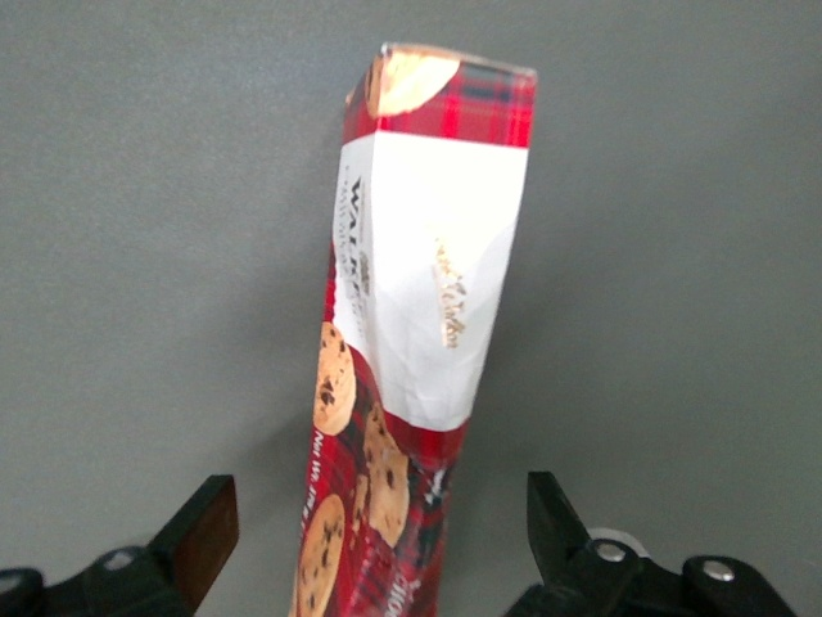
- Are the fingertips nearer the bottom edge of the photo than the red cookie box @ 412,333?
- Yes.
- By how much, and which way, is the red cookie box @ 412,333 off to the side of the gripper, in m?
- Right: 0.012 meters.
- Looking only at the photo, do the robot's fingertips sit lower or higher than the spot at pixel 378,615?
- Higher.
